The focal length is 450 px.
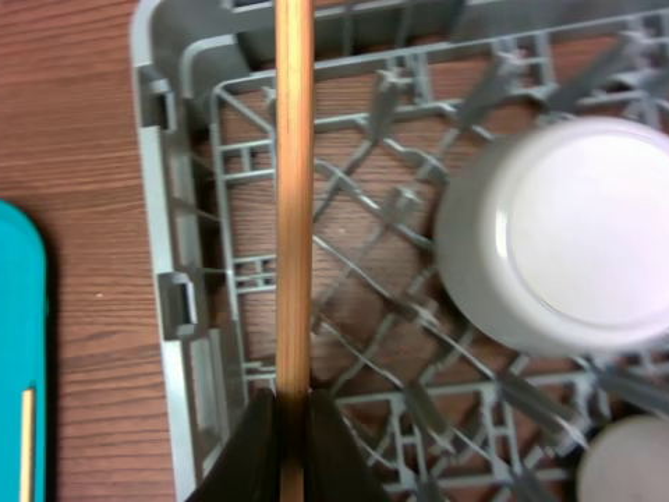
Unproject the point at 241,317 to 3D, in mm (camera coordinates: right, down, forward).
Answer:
(-57, 40, 272)

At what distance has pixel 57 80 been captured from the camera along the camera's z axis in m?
0.301

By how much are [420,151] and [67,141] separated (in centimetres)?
24.0

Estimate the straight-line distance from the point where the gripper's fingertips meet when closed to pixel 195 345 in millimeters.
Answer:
124

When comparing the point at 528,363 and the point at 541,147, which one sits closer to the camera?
the point at 541,147

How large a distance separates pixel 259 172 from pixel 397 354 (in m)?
0.141

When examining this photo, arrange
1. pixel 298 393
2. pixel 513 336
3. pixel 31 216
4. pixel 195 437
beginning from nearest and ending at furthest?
1. pixel 298 393
2. pixel 195 437
3. pixel 513 336
4. pixel 31 216

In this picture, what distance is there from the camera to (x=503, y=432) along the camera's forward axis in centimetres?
26.8

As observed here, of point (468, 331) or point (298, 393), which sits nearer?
point (298, 393)

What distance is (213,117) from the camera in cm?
27.4

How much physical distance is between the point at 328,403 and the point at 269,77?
23.8 centimetres

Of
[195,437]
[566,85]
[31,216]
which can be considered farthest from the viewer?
[31,216]

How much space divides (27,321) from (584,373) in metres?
0.352

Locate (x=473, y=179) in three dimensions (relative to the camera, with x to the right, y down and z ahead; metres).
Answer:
(0.065, -0.034, 0.220)

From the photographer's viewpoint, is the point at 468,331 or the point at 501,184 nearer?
the point at 501,184

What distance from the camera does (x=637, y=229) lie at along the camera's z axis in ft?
0.623

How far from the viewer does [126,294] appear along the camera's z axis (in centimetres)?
29.0

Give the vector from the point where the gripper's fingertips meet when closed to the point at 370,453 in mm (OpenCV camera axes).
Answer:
(30, 85, 175)

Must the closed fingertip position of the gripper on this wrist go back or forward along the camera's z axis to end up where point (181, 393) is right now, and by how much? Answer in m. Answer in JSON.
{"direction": "forward", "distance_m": 0.088}

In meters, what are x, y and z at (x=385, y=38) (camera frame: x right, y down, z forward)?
(0.031, -0.130, 0.280)

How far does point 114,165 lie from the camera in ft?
0.972

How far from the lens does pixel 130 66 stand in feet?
0.987

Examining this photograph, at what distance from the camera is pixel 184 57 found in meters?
0.231

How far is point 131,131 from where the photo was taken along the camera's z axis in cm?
29.8

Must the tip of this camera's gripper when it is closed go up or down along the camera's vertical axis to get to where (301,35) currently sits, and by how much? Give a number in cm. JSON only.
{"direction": "up", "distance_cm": 7.3}

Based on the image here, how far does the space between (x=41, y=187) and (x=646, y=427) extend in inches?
15.29

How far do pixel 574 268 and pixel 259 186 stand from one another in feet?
0.579
